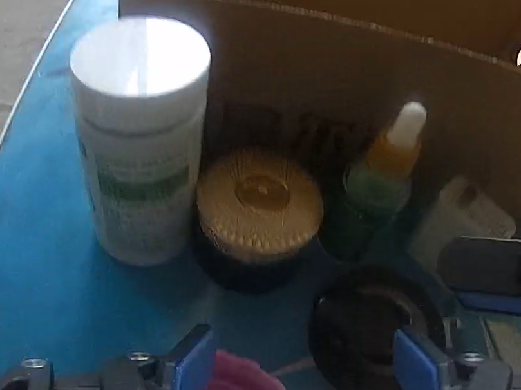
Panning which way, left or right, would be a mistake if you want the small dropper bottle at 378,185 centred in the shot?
left
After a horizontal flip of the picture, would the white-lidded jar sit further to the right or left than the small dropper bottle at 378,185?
right
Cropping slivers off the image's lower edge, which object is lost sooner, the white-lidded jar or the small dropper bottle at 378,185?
the small dropper bottle
